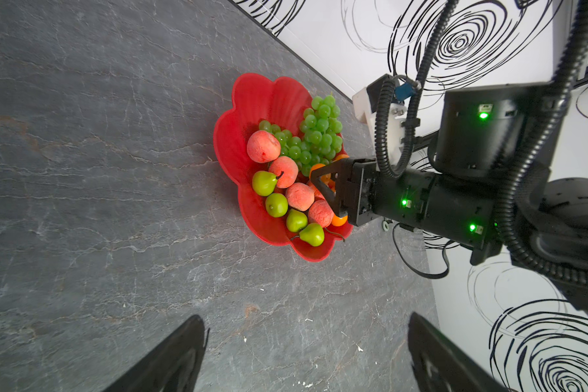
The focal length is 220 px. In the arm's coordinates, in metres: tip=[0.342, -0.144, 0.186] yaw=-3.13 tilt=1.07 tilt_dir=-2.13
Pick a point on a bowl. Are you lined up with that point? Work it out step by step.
Bowl: pixel (264, 95)
Going straight down, the gripper lands at: (180, 303)
Offset right in the picture ≈ 0.051 m
Offset up in the picture ≈ 0.250 m
Picture right, in the arm's axes = (cos(yaw), sin(yaw)) = (cos(-3.13), sin(-3.13)) = (-1.000, -0.012)
Picture up, in the arm's axes = (-sin(yaw), cos(yaw)) = (0.012, -1.000)
Move = offset right · picture right + offset up · picture up = 0.051 · (-1.000, -0.012) + 0.250 · (0.012, -1.000) = (-0.048, -0.251) m
New position = tip + move = (0.342, -0.144) + (-0.048, -0.251) = (0.294, -0.395) m
Distance to move = √((-0.048)² + (-0.251)²) = 0.256 m
Lined up (within 0.02 m)? 0.256 ≥ 0.02, so no
